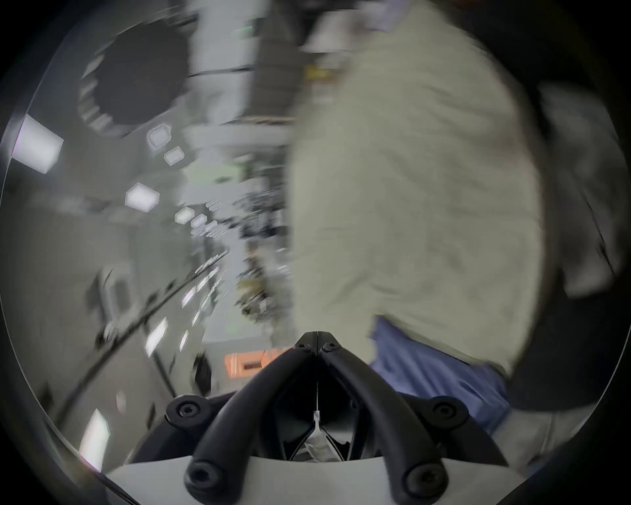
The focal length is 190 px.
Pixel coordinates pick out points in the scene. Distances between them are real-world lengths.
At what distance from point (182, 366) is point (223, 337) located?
2.20 meters

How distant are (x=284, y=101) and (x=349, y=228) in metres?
1.03

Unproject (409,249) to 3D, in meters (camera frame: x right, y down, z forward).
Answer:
(0.166, -0.006, 0.304)

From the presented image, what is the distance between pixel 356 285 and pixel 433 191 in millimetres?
304

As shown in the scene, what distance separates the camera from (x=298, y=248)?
95.0 centimetres

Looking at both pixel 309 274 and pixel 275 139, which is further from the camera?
pixel 275 139

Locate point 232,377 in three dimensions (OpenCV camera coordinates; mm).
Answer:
(-3418, 5080, 6010)

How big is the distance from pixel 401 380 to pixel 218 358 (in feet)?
25.88

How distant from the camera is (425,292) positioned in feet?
0.90

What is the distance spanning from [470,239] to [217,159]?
4.47 metres

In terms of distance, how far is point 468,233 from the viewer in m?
0.20

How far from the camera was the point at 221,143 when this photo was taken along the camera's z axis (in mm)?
2693

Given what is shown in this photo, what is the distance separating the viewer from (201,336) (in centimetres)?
611.1

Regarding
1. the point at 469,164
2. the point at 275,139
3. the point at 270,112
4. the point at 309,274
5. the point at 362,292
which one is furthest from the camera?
the point at 275,139

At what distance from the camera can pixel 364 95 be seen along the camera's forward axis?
1.135ft

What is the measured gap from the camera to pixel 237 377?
6.08 m

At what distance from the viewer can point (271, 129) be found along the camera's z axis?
255.6 cm

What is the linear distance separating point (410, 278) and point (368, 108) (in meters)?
0.39

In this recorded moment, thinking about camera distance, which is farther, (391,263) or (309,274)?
(309,274)

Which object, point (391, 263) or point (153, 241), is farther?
point (153, 241)

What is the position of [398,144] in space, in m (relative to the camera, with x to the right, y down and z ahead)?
(0.157, -0.207, 0.294)

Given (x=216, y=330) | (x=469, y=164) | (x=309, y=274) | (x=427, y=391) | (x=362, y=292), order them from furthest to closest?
(x=216, y=330) → (x=309, y=274) → (x=362, y=292) → (x=427, y=391) → (x=469, y=164)

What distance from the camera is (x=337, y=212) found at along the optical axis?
54.3 cm
